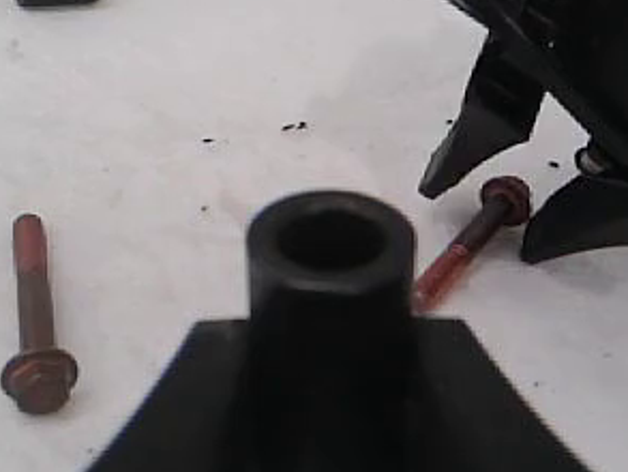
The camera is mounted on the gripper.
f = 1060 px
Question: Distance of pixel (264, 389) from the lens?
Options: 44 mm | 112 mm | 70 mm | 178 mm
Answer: 112 mm

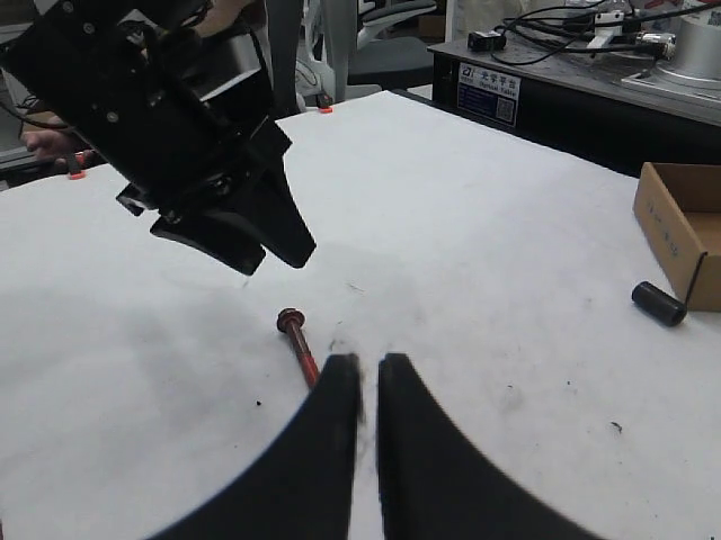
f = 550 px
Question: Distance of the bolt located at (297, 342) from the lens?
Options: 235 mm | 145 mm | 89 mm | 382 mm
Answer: 382 mm

